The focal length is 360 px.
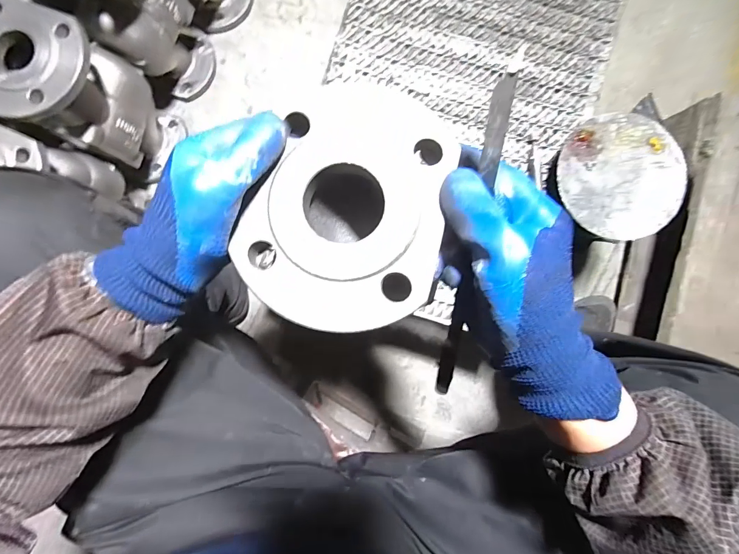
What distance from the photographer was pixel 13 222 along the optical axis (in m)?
0.236

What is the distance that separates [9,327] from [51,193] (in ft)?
0.358

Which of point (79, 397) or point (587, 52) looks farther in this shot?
point (587, 52)

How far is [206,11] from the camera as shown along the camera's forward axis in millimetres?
711

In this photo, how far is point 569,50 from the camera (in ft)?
1.722

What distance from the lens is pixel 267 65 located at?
0.725m

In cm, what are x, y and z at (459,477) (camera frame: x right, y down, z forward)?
(8.6, 19.1, 34.6)

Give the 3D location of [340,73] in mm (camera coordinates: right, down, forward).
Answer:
(-43, -296, 525)

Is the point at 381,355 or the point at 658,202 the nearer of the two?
the point at 658,202

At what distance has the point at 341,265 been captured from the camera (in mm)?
226

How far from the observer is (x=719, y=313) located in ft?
1.860

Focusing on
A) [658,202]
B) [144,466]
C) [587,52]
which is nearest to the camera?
[144,466]

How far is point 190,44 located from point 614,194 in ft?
2.565

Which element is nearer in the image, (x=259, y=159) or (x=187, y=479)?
(x=259, y=159)

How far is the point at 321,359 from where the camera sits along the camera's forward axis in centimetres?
72.0

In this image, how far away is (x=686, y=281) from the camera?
568mm

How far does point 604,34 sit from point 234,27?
0.653 meters

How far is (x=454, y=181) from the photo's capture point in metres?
0.214

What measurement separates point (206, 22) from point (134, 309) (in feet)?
2.412

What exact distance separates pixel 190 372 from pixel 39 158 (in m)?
0.358

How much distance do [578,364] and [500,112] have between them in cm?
14.4

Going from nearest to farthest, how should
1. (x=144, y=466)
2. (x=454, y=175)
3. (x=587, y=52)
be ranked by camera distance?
(x=454, y=175), (x=144, y=466), (x=587, y=52)

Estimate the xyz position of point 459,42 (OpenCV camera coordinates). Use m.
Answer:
(0.130, -0.341, 0.527)
